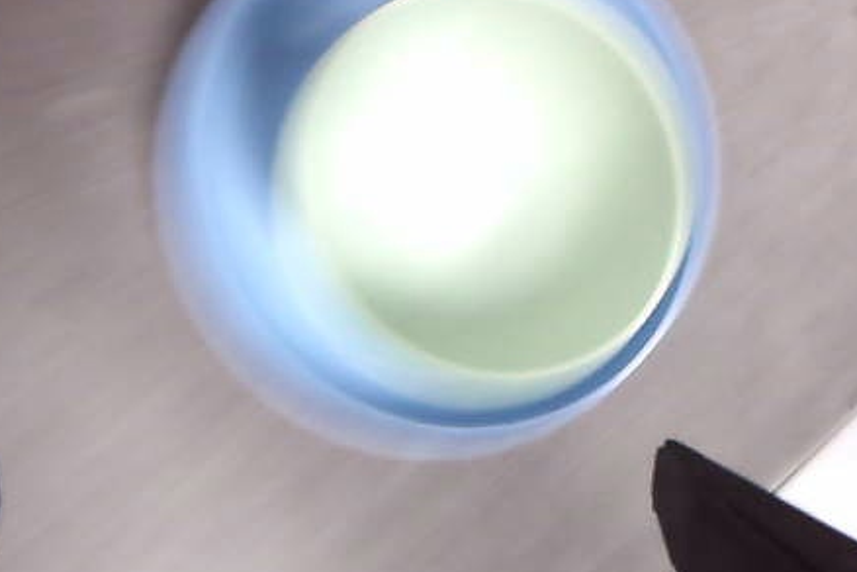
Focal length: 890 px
gripper pushed 160mm where it points... still short of the bowl near (482, 179)? -> Yes
Does the bowl near (482, 179) lie on the left-hand or right-hand side of the gripper? Reply in plain English. -> Right, as far as I can tell.
